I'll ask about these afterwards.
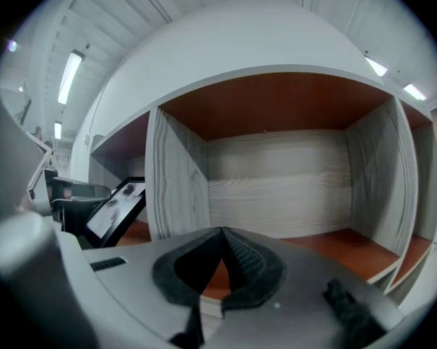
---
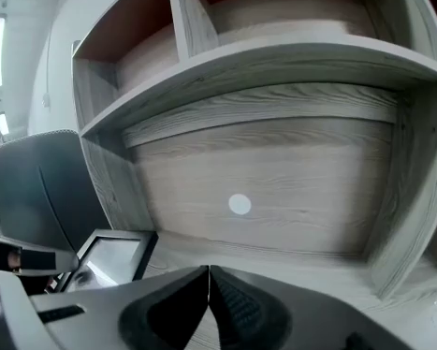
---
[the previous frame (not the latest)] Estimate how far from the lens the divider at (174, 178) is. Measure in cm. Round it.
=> approx. 13 cm
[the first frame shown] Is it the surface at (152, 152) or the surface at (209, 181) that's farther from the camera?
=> the surface at (209, 181)
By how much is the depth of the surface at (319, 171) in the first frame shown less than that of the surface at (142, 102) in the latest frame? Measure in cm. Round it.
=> 4 cm
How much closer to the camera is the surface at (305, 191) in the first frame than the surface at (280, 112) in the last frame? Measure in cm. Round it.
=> 5 cm
